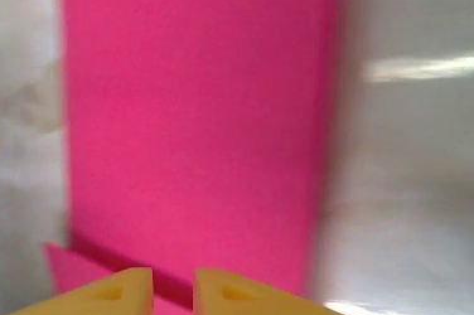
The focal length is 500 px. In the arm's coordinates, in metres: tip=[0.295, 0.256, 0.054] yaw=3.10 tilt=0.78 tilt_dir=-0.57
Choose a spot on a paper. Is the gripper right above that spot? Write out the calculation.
Paper: pixel (197, 111)
Going straight down, the gripper lands at: (286, 229)
Error right in the image ~ -0.027 m
Error up in the image ~ 0.029 m
Image right, in the arm's axes = (cos(yaw), sin(yaw)) = (cos(3.10), sin(3.10)) = (-0.999, 0.042)
Image up, in the arm's axes = (-sin(yaw), cos(yaw)) = (-0.042, -0.999)
Move = error right * image right + error up * image up = -0.027 * (-0.999, 0.042) + 0.029 * (-0.042, -0.999) = (0.026, -0.030) m
Target = tip + move = (0.295, 0.256) + (0.026, -0.030) = (0.321, 0.226) m
Length of the move = sqrt(0.026**2 + (-0.030)**2) = 0.040 m
Lined up (within 0.02 m)? 0.040 >= 0.02, so no
